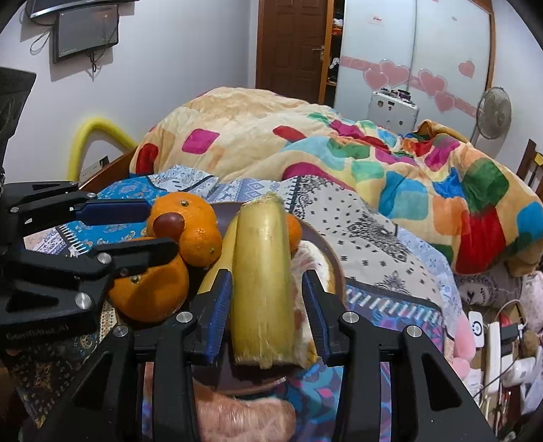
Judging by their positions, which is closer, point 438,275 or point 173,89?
point 438,275

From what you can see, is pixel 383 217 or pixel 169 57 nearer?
pixel 383 217

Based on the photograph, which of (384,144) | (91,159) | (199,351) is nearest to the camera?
(199,351)

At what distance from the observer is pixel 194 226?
0.495ft

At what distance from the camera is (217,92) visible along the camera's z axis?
673 millimetres

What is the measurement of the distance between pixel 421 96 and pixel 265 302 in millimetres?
2045

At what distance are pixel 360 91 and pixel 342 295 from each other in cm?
192.4

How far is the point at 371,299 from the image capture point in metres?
0.176

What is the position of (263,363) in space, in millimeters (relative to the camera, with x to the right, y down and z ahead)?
(-4, 72, 94)

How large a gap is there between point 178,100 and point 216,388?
1.849 metres

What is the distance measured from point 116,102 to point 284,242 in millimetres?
1429

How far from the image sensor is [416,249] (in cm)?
34.0

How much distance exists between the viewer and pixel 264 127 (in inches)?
20.89

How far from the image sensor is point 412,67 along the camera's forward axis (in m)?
1.177

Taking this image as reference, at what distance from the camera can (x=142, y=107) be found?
1134mm

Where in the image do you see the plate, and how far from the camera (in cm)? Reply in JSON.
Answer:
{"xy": [340, 279], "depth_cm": 16.8}

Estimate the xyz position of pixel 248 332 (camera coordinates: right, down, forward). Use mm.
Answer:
(-12, 58, 104)

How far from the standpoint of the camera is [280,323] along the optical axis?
10.6 centimetres
